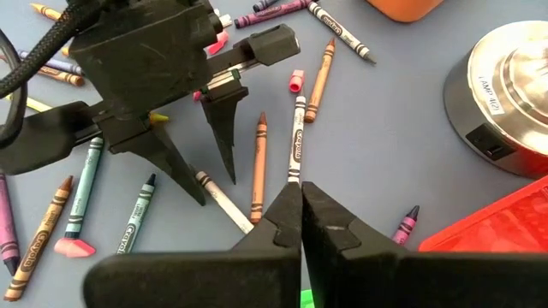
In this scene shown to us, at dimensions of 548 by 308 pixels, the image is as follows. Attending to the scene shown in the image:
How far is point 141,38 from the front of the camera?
0.114 meters

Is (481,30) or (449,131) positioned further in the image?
(481,30)

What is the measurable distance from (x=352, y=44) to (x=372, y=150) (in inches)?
4.09

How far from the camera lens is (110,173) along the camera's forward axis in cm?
22.7

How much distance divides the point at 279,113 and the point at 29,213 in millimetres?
215

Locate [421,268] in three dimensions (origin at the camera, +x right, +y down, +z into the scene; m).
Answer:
(0.019, 0.014, 0.034)

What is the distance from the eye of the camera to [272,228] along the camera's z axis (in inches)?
2.73

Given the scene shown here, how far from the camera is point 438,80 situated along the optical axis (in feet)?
0.816

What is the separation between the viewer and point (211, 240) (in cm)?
20.6

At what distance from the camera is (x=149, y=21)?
0.392ft

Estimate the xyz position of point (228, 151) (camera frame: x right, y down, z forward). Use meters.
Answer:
(-0.033, -0.002, 0.209)

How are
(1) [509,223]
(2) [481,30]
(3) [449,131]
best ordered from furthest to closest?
1. (2) [481,30]
2. (3) [449,131]
3. (1) [509,223]

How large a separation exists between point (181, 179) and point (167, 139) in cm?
3.0

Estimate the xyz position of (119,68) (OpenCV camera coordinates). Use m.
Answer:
(-0.067, -0.038, 0.121)

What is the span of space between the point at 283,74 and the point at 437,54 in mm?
146

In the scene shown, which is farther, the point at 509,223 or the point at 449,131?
the point at 449,131

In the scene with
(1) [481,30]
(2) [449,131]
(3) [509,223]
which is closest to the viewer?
(3) [509,223]

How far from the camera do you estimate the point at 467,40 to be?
263 millimetres

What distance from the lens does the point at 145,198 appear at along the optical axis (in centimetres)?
21.2

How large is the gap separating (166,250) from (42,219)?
4.08 inches

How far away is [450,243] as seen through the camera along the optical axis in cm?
19.7

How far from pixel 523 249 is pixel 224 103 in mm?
233

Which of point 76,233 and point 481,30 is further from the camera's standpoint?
point 481,30
